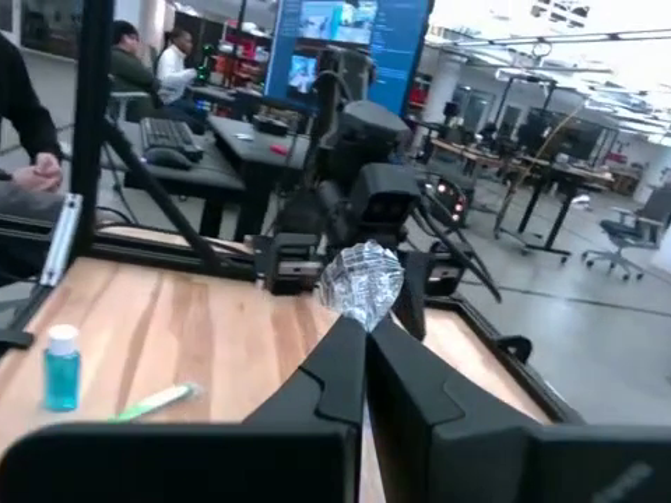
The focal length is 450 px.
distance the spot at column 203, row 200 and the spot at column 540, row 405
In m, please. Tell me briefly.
0.91 m
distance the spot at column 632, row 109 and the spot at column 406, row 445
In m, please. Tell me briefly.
6.61 m
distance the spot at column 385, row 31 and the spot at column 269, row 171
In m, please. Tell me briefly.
0.46 m
